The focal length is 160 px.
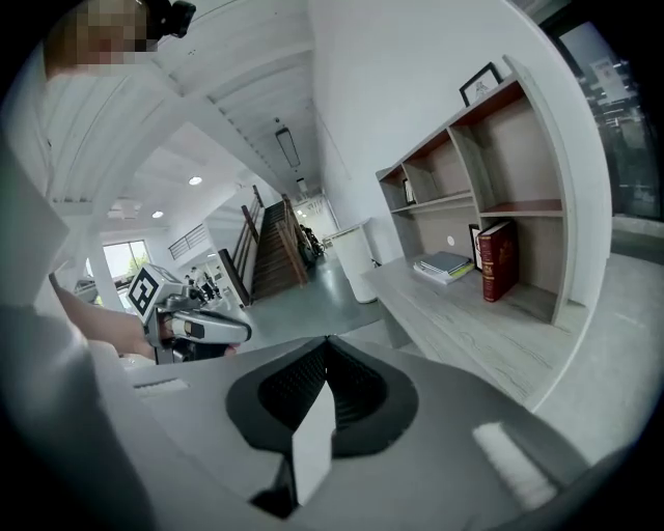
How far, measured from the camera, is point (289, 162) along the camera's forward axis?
266.7cm

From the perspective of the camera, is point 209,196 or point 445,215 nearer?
point 445,215

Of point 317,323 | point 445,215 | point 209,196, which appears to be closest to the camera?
point 445,215

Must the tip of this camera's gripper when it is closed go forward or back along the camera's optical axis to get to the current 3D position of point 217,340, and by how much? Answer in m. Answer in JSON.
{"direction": "forward", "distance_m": 0.063}

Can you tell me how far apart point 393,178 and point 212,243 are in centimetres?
358.4

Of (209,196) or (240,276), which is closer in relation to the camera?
(240,276)

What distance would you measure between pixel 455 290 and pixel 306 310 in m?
1.862

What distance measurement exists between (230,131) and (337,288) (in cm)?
280.0

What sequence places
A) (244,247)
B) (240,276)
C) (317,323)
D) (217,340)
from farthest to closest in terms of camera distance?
(244,247), (240,276), (317,323), (217,340)

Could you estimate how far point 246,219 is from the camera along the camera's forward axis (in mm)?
4487

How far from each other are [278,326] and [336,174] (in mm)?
2555

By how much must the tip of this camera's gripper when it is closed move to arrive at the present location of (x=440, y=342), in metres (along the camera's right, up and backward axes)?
(0.344, -0.192, -0.290)

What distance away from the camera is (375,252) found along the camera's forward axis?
223.0 centimetres

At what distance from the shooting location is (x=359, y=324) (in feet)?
4.658

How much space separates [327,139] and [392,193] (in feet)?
6.081

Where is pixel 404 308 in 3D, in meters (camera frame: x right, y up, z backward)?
(0.317, -0.197, -0.634)

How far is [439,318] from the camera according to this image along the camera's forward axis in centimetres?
48.5

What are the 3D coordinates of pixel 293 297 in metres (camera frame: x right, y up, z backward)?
(-0.704, -0.615, -2.788)

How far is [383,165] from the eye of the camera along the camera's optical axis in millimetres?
1067

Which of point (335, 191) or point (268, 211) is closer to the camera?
point (335, 191)

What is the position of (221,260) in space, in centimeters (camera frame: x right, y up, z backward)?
(-238.1, 6.1, -298.5)

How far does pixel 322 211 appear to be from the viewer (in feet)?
16.730

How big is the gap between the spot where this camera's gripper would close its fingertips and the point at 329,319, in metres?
1.692

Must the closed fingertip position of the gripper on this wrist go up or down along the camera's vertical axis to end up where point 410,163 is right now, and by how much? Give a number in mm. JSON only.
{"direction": "up", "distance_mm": 559}

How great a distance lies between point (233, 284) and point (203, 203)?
13.530ft

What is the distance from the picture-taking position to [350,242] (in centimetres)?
150.1

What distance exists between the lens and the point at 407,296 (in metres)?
0.705
